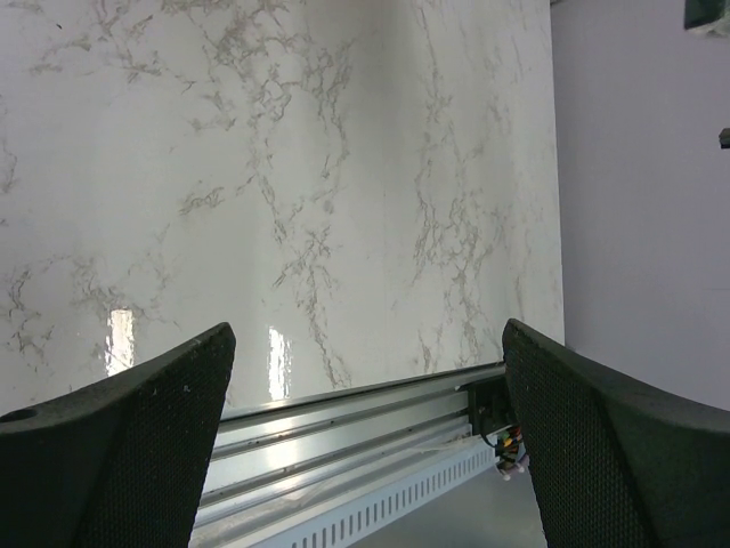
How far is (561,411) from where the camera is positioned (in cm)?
10.4

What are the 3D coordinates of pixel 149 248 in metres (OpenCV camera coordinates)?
(-0.146, -0.018, 0.293)

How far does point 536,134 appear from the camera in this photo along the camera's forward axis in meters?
0.791

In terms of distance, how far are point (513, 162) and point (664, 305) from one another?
1.214 ft

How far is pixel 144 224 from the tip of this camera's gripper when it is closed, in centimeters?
21.1

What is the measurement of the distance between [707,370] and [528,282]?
1.081 feet

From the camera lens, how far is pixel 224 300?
13.01 inches

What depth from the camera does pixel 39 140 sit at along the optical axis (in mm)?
251

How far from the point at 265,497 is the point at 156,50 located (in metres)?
0.334

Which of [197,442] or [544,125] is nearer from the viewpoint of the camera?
[197,442]

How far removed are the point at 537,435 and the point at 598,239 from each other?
32.64 inches

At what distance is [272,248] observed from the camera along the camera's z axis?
14.34 inches

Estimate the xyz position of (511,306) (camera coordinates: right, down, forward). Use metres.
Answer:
(0.213, 0.047, 0.678)

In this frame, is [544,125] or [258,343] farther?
[544,125]

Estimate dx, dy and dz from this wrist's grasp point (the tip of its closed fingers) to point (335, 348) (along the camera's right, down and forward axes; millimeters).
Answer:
(-31, 49, 261)

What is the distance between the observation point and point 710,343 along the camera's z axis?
0.726 m

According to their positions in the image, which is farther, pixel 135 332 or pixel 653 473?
pixel 135 332

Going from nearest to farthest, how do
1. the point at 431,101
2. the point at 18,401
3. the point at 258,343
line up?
the point at 18,401, the point at 258,343, the point at 431,101

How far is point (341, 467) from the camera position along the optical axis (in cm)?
40.2

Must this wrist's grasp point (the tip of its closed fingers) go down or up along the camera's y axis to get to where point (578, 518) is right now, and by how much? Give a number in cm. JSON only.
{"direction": "down", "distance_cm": 3.4}

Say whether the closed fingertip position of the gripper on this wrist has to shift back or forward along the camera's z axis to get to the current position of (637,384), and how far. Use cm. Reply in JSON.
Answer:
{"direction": "back", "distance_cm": 5.6}

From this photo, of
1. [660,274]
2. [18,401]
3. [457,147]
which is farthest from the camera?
[660,274]

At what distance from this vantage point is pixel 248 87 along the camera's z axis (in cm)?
35.6

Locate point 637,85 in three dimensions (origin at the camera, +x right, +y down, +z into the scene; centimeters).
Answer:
(48.7, -34.9, 81.0)

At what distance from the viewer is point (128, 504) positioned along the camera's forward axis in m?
0.086

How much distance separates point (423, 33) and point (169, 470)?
571 mm

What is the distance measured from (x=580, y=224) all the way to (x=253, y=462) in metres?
0.765
